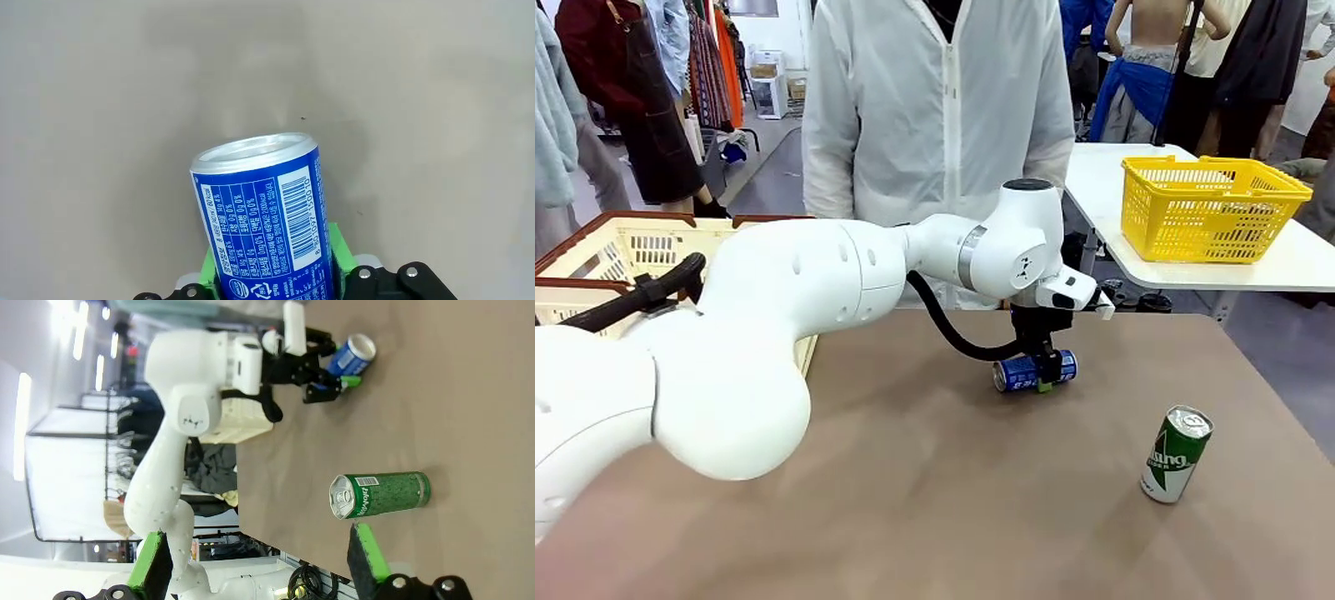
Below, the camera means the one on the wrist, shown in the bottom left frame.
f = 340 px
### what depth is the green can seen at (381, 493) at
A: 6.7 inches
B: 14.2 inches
B: 14.2 inches

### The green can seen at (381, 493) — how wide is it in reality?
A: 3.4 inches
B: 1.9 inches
B: 1.9 inches

